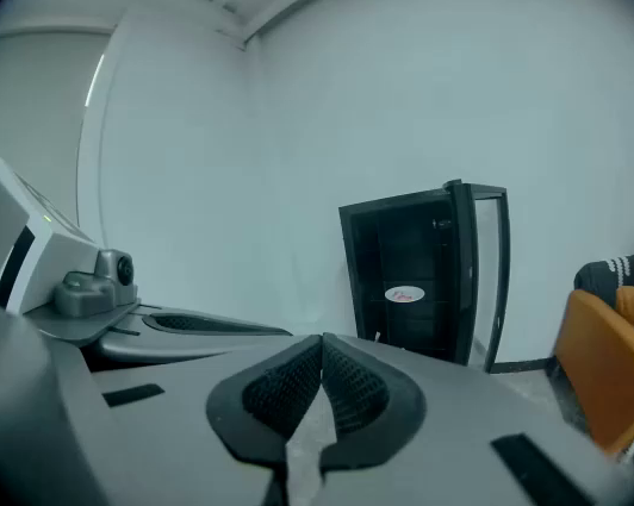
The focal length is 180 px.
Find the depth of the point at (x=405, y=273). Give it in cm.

That's 84.0 centimetres.

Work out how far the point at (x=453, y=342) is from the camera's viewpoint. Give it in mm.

Around 489 millimetres.

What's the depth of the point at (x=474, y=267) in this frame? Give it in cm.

Somewhere near 39.9 centimetres.

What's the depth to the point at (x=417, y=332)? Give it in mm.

It's roughly 872 millimetres from the lens.

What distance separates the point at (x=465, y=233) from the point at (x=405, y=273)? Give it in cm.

~46.7 centimetres

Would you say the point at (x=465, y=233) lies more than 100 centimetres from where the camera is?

no

